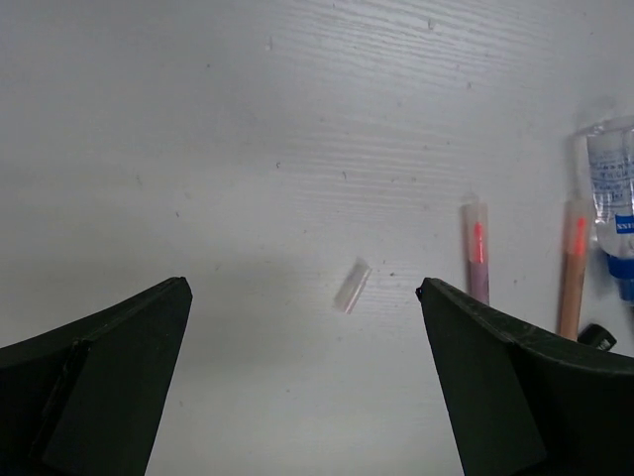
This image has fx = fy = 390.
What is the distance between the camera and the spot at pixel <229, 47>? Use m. approximately 0.198 metres
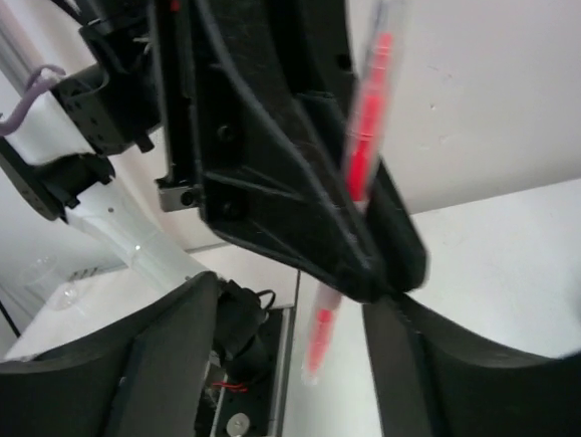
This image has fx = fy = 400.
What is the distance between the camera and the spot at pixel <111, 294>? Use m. approximately 0.840 metres
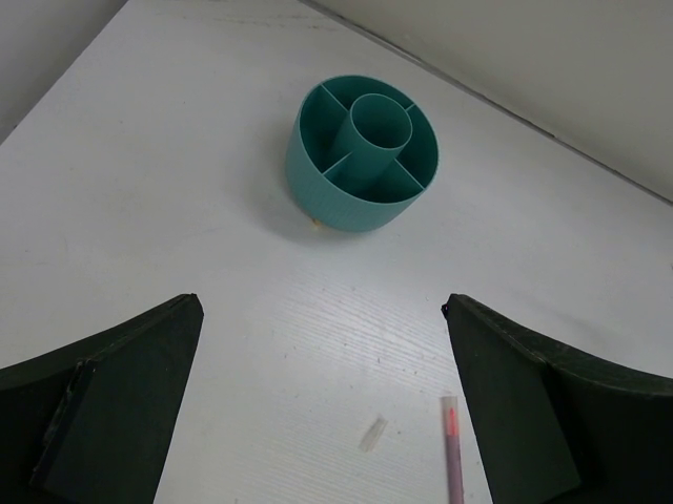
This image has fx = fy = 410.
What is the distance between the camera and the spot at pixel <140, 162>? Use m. approximately 0.418 metres
